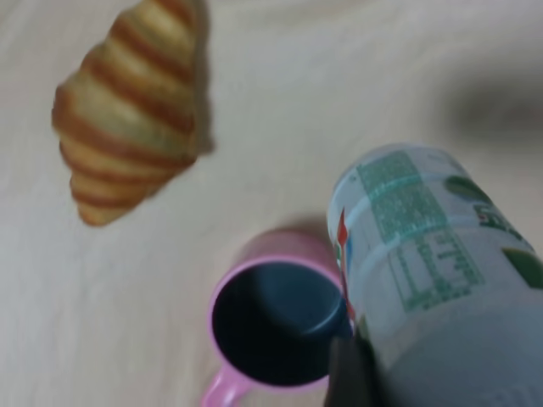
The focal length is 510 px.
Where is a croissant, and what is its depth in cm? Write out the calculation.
Location: (131, 110)
Endpoints: (52, 115), (208, 110)
Apparent size = √((208 - 52)² + (115 - 110)²) = 156 px
True size ≈ 8.5 cm
Depth = focal length · true size / apparent size = 510 · 8.5 / 156 = 27.8 cm
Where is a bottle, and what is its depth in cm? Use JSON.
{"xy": [424, 271], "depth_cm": 11.2}
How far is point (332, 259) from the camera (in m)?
0.291
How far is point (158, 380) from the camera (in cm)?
36.1
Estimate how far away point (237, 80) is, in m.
0.299
